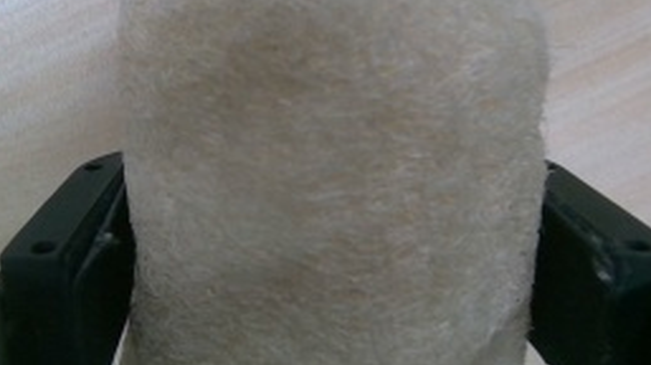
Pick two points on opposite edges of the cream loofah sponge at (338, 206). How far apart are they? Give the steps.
Physical size ≈ 5.5 cm
Endpoints: (132, 206), (538, 206)
Size in the image = 538 − 132 = 406 px
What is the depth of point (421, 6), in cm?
6.3
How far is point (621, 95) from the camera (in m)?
0.148
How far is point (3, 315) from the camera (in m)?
0.065
